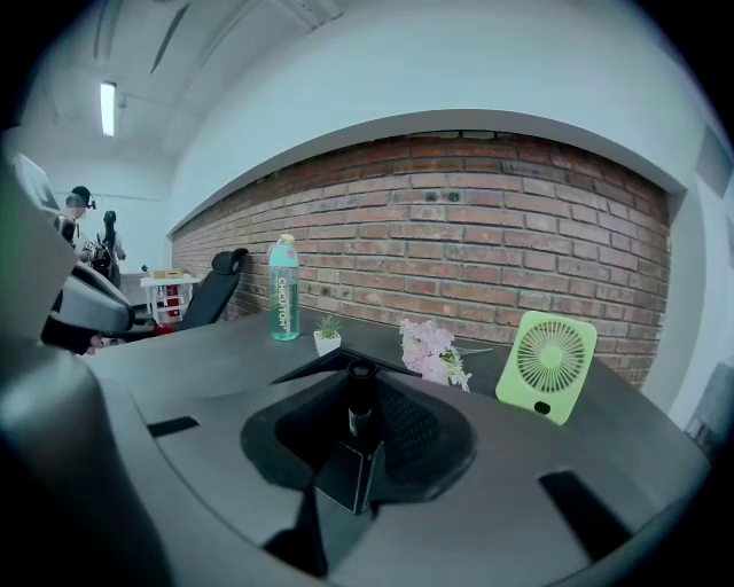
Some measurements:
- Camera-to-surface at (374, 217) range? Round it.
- 23 inches
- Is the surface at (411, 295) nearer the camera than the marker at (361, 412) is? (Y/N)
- N
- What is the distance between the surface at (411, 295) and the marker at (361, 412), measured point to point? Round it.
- 19 inches
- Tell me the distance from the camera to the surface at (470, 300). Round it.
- 19 inches
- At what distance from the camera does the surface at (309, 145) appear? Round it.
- 22 inches
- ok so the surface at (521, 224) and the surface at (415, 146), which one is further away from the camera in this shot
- the surface at (415, 146)
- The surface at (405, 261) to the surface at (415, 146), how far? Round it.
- 17 inches
